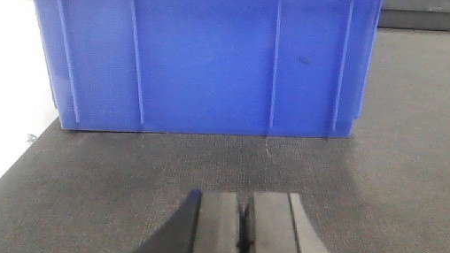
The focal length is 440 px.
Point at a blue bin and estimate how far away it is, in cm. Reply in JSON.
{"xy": [204, 42], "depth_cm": 42.1}
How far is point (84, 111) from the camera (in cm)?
45.5
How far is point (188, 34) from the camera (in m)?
0.417
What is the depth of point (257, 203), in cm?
10.5
